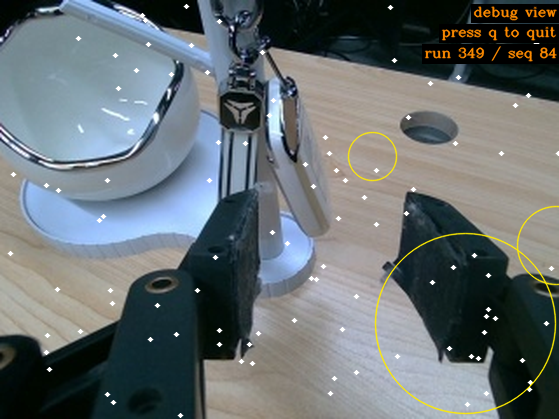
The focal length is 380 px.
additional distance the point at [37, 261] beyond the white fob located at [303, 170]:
12.5 centimetres
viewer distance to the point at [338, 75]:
40.2 centimetres
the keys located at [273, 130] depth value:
13.3 centimetres
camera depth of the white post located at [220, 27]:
12.7 centimetres
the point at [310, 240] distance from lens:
24.1 centimetres
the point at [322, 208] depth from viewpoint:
16.3 centimetres
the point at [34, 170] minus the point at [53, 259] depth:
-3.8 centimetres
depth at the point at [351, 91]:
37.8 centimetres
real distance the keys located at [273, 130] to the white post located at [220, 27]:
3.8 centimetres
